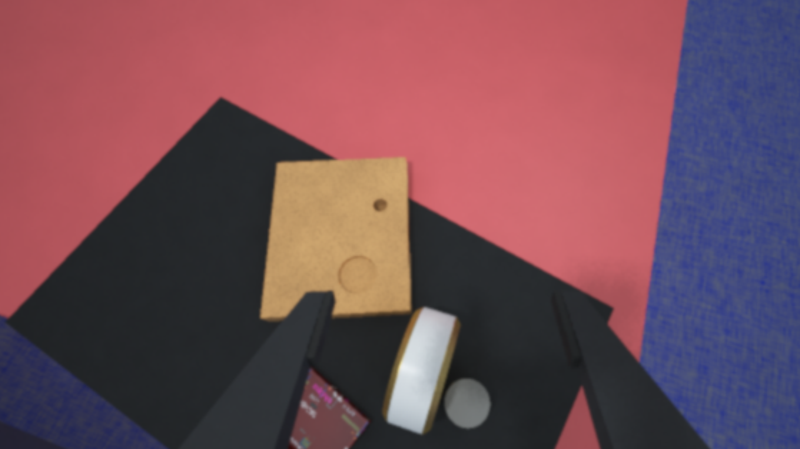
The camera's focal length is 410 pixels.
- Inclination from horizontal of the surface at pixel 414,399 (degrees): 30°
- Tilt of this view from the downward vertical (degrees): 22°
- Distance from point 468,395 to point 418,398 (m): 0.06 meters
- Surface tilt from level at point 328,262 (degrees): 0°
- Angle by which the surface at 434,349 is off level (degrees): 17°
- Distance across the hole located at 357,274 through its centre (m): 0.03 meters
